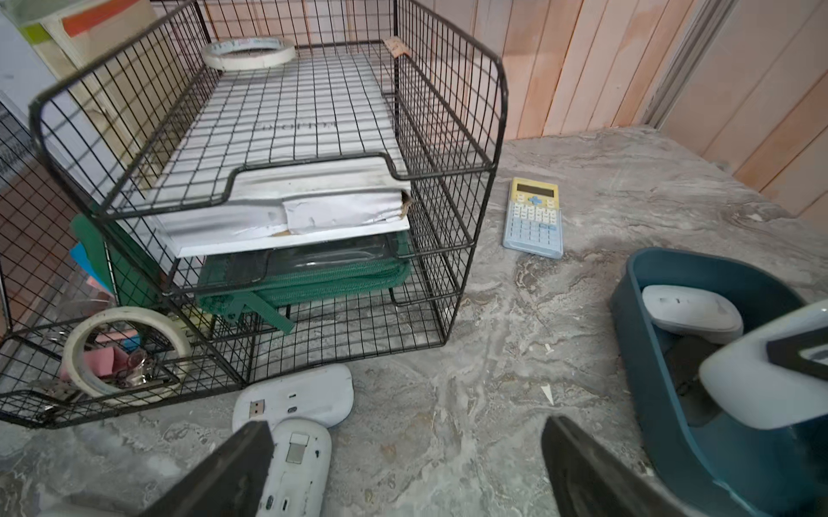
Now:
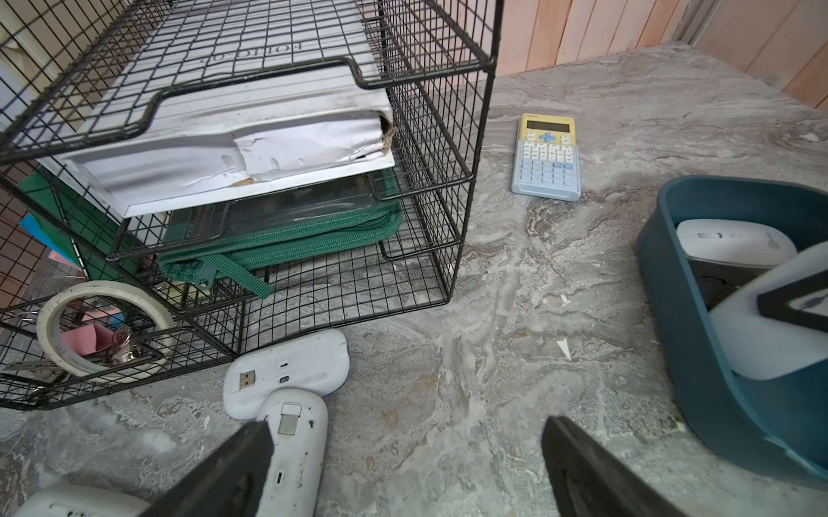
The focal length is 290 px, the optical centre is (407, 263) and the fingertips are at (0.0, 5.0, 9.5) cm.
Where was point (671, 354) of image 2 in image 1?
[640, 404]
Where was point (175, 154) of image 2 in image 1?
[232, 210]
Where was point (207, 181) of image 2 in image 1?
[252, 231]
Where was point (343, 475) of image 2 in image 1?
[343, 506]
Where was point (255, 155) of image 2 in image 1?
[297, 214]
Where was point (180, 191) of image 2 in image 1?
[227, 238]
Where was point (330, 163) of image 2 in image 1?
[357, 223]
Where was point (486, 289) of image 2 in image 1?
[478, 334]
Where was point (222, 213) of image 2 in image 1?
[262, 259]
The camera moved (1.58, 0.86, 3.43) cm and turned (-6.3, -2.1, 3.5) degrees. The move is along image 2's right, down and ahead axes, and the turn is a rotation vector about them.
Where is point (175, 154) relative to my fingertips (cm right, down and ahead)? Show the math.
In image 1: (232, 210)
Lens distortion: small
Without the rotation = (232, 210) rotated by (6.3, 2.1, -3.5) degrees = (238, 188)
Parallax in x = 238 − 175 = 63 px
Pixels from centre = 238 − 407 = -169 px
Depth = (focal length × move right − pixels from centre × move ahead) ÷ parallax = (290 × 1.58 − (-169) × 3.43) ÷ 63 = (458.2 − (-579.67)) ÷ 63 = 1037.87 ÷ 63 = 16.5 cm
Right of the camera ≈ -13.2 cm
Down from the camera ≈ -5.8 cm
Offset = (right, down, depth) − fingertips = (-13.2, -5.8, 16.5) − (0.0, 5.0, 9.5) = (-13.2, -10.8, 7.0) cm
Would closing now pinch that exact spot? no
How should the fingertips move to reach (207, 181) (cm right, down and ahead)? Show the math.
In image 1: (252, 231)
Lens distortion: small
Without the rotation = (252, 231) rotated by (6.3, 2.1, -3.5) degrees = (260, 208)
Parallax in x = 260 − 207 = 53 px
Pixels from centre = 260 − 407 = -147 px
Depth = (focal length × move right − pixels from centre × move ahead) ÷ parallax = (290 × 1.58 − (-147) × 3.43) ÷ 53 = (458.2 − (-504.21)) ÷ 53 = 962.41 ÷ 53 = 18.2 cm
Right of the camera ≈ -12.5 cm
Down from the camera ≈ -4.8 cm
Offset = (right, down, depth) − fingertips = (-12.5, -4.8, 18.2) − (0.0, 5.0, 9.5) = (-12.5, -9.8, 8.7) cm
Would closing now pinch that exact spot? no
